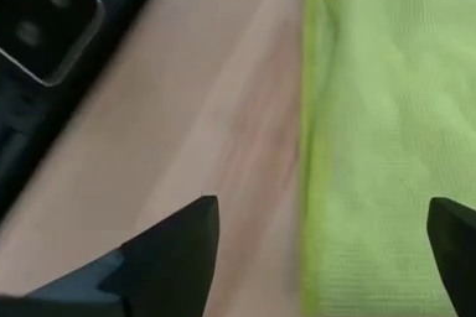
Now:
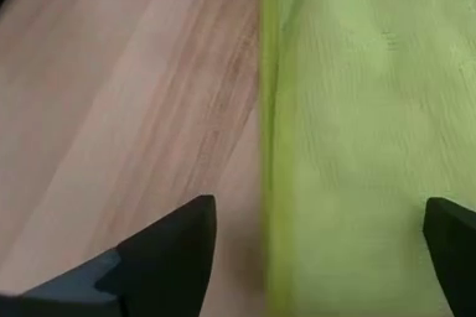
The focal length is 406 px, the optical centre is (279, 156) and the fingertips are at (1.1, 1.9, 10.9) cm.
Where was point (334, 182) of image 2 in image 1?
[355, 213]
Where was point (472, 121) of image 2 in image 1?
[463, 169]
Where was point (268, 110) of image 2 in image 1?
[306, 156]
